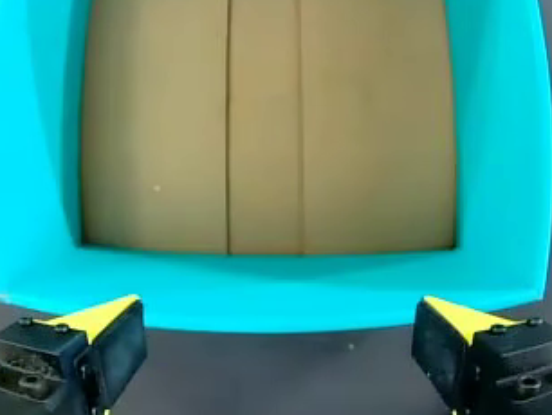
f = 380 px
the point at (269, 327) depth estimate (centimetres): 20.7
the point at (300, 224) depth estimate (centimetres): 33.4
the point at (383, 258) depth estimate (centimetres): 32.0
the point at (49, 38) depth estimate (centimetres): 25.6
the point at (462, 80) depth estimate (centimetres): 30.1
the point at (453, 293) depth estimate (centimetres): 22.8
